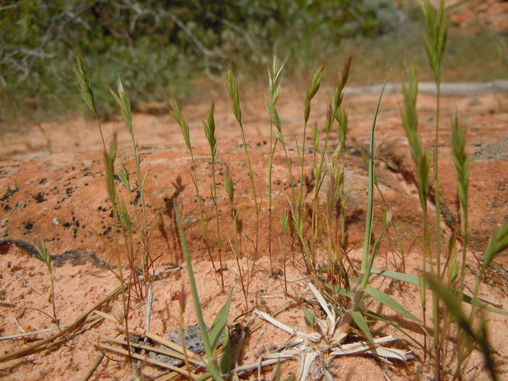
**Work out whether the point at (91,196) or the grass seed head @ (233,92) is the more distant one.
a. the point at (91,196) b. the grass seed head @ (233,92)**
a

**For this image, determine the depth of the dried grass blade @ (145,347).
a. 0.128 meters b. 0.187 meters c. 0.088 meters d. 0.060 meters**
b

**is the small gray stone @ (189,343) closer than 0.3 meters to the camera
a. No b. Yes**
b

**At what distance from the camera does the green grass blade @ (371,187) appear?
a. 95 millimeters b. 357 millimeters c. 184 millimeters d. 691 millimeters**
c

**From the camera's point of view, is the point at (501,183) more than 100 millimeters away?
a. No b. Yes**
b

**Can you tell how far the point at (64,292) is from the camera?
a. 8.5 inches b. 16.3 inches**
a

